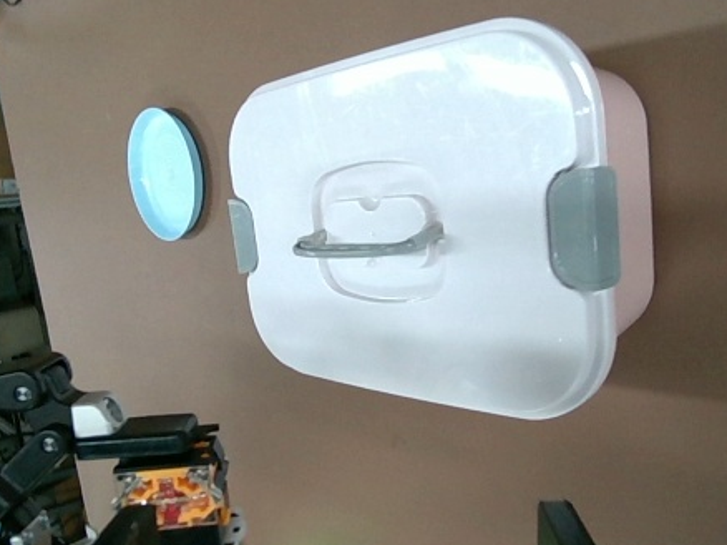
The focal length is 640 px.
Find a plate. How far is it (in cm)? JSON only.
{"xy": [166, 181], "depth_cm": 91.6}
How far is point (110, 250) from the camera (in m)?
1.112
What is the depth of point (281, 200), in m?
0.511
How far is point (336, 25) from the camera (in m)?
0.646
